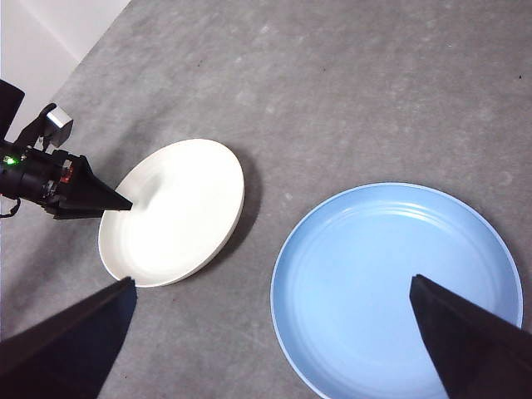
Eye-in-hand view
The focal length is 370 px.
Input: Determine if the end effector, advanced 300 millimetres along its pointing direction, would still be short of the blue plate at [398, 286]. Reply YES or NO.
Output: NO
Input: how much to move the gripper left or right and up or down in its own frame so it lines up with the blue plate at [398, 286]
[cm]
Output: right: 11.0 centimetres and down: 11.9 centimetres
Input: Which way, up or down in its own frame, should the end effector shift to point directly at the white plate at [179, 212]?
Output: down
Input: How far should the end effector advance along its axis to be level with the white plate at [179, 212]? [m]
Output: 0.320 metres
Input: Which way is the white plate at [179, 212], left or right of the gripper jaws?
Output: left
